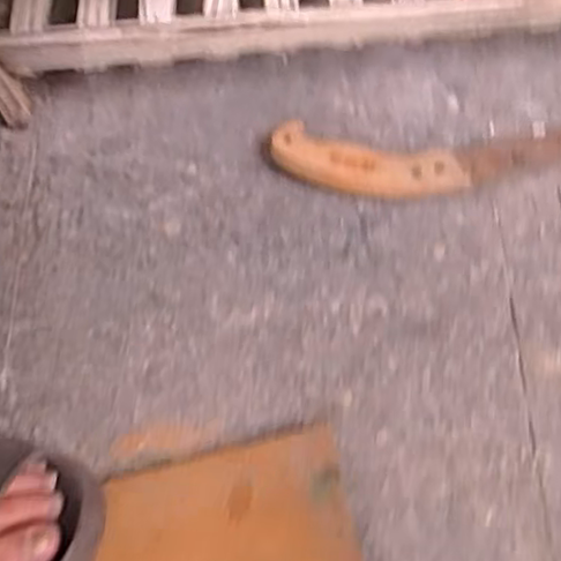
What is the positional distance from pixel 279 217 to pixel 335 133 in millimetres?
95

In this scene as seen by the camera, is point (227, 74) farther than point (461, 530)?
Yes

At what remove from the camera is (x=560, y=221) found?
2.045 ft

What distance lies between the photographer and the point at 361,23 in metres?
0.61

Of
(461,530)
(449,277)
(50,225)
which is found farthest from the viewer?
(50,225)

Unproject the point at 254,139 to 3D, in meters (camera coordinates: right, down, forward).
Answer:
(-0.023, -0.125, 0.680)

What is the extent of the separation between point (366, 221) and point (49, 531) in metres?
0.32

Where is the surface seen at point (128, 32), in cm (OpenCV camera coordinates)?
(-12.3, -20.1, 62.9)

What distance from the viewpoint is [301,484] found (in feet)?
1.79

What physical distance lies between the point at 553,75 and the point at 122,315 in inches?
16.86

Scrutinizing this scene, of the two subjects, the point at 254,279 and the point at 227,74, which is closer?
the point at 254,279

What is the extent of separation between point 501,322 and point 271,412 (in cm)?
19.1

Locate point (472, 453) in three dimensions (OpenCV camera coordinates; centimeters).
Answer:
(14.1, 12.6, 57.3)

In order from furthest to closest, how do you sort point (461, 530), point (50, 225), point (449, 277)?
point (50, 225)
point (449, 277)
point (461, 530)

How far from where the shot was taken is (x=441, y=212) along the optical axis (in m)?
0.64

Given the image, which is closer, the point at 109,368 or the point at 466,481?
the point at 466,481

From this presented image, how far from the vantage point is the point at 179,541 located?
0.54 meters

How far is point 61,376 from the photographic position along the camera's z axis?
0.64m

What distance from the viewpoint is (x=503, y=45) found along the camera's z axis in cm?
68.7

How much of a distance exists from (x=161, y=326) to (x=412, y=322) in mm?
201

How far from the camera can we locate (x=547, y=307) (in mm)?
601

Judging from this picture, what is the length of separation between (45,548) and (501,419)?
1.058 ft

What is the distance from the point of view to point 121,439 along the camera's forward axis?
60.8 cm
